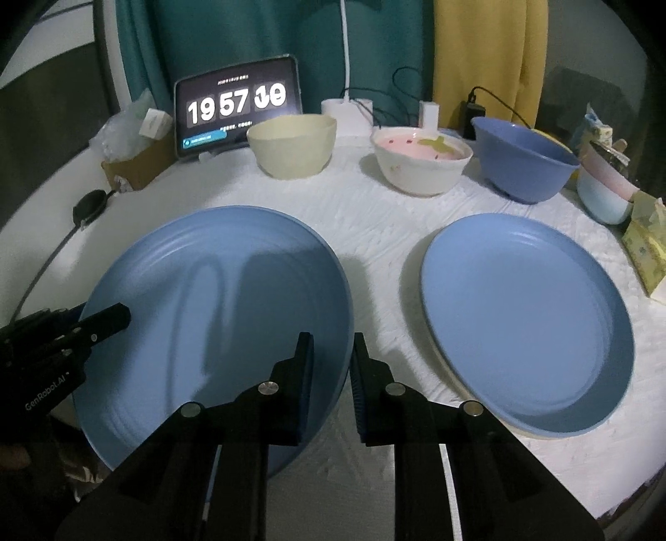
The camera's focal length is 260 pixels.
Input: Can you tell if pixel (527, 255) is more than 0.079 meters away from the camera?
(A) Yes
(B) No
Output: A
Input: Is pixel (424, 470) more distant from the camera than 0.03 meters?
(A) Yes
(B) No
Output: A
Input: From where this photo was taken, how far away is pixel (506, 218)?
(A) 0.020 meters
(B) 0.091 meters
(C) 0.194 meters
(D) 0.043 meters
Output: C
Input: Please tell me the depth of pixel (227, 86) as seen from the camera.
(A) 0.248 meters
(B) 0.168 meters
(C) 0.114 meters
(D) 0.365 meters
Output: D
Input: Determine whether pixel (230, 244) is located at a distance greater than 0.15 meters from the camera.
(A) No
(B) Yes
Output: B
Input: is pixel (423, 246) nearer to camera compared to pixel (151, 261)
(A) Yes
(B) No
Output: B
